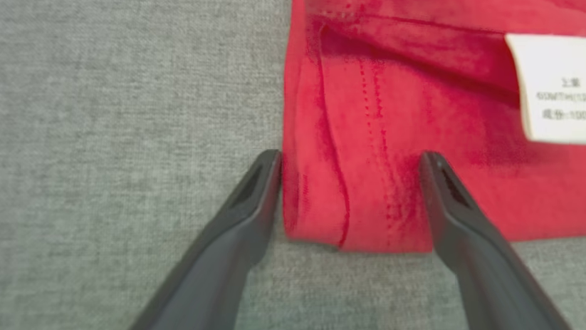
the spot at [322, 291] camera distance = 91 mm
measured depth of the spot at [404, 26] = 92 mm
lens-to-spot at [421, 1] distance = 89 mm
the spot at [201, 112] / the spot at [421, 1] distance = 70 mm
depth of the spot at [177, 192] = 97 mm
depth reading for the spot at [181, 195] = 97 mm
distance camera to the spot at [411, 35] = 94 mm
